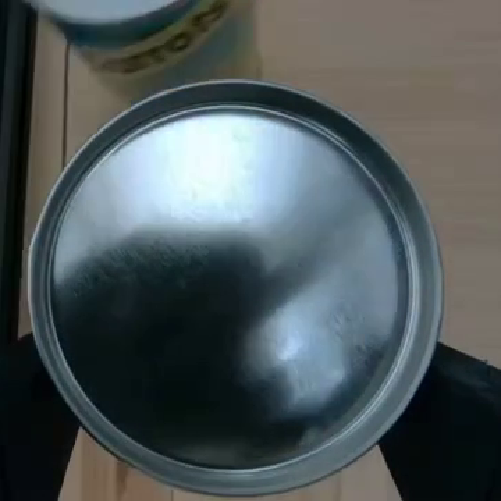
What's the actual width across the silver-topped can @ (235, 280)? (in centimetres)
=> About 6.9 centimetres across.
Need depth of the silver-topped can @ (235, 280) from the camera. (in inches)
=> I'd estimate 3.0 inches.
